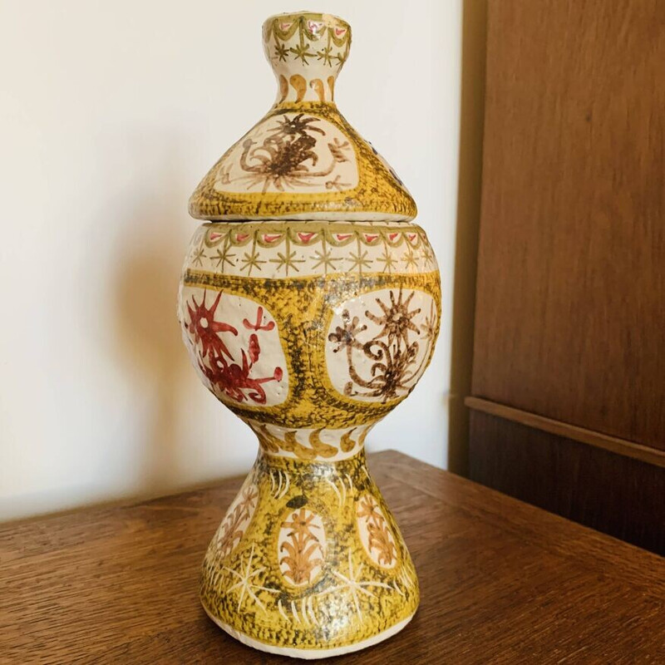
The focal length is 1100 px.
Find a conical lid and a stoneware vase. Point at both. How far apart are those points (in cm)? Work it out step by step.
Conical lid: at (302, 141), depth ≈ 65.5 cm
Stoneware vase: at (308, 357), depth ≈ 63.8 cm
Offset across the image ≈ 12.8 cm
Depth offset = 65.5 − 63.8 = 1.7 cm
Total distance = √(offset across the image² + depth offset²) = √(12.8² + 1.7²) = 12.9 cm
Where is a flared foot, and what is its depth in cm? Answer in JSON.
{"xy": [308, 561], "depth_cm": 67.8}
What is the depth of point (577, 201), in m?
0.96
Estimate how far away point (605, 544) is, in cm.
82.0
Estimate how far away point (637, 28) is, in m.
0.89
